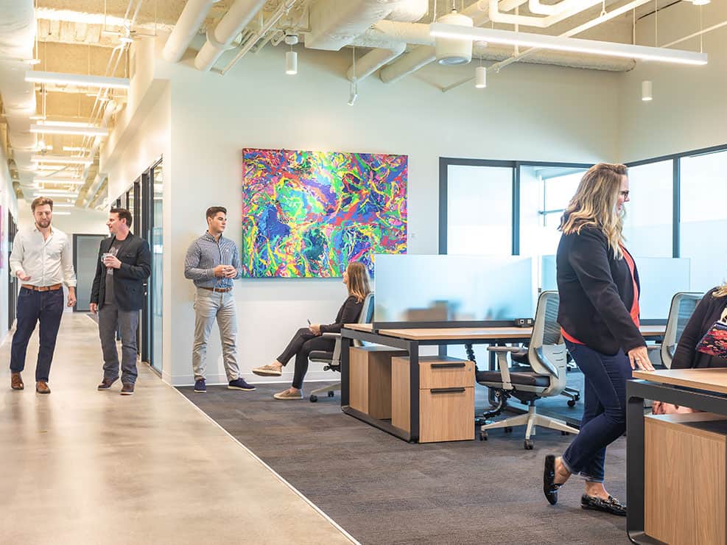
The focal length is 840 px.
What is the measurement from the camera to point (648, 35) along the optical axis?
840 centimetres

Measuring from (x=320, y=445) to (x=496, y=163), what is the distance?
15.0 feet

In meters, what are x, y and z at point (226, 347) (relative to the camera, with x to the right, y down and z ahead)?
(-1.18, 0.65, 7.18)

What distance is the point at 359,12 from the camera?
5660 millimetres

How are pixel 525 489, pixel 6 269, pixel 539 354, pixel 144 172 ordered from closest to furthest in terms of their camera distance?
pixel 525 489 < pixel 539 354 < pixel 144 172 < pixel 6 269

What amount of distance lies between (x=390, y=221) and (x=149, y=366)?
3.04 meters

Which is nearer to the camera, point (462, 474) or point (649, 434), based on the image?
point (649, 434)

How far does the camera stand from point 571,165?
8.81 m

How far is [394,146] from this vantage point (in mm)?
8119

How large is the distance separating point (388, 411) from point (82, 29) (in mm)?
5381

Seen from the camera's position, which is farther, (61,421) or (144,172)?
(144,172)

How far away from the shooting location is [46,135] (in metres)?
15.2

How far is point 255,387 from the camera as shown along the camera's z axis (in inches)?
286

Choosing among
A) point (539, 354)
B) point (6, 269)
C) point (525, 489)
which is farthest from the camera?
point (6, 269)

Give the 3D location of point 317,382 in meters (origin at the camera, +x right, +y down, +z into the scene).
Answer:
(-0.42, 1.01, 7.68)

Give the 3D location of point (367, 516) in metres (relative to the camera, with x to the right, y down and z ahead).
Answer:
(0.02, 0.99, 3.40)

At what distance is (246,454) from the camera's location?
4539 millimetres

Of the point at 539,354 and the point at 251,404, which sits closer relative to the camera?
the point at 539,354

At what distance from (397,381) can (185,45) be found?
3416 millimetres

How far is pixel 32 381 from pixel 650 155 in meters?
6.35

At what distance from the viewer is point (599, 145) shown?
8931 mm

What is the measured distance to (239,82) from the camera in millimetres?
7610

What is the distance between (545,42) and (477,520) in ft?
12.3
